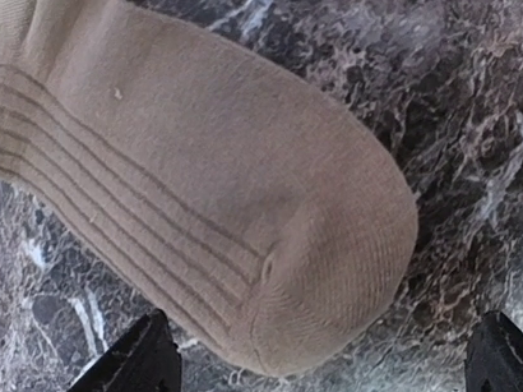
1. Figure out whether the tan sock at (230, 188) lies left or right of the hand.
left
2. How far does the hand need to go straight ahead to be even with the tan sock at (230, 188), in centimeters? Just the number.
4.2
